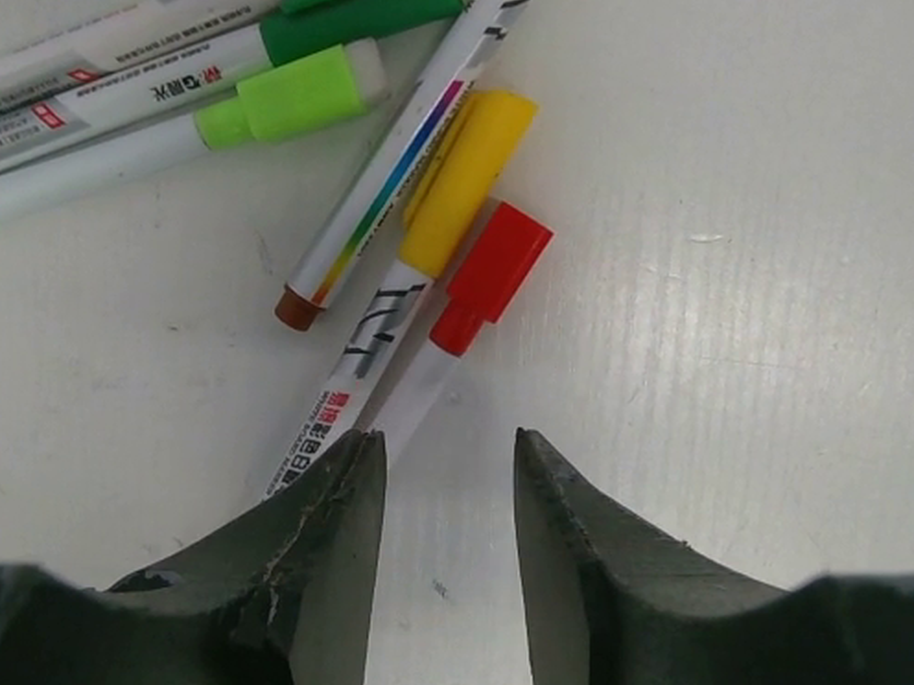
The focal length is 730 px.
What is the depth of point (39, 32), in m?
0.158
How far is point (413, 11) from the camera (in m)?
0.146
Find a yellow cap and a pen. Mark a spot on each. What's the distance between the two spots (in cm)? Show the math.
Yellow cap: pixel (487, 131), depth ≈ 14.9 cm
Pen: pixel (229, 0), depth ≈ 14.7 cm
Offset across the image ≈ 5.9 cm
Depth offset = 14.9 - 14.7 = 0.2 cm
Straight-line distance = √(offset across the image² + depth offset²) = √(5.9² + 0.2²) = 5.9 cm
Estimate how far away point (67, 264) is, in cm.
16.7
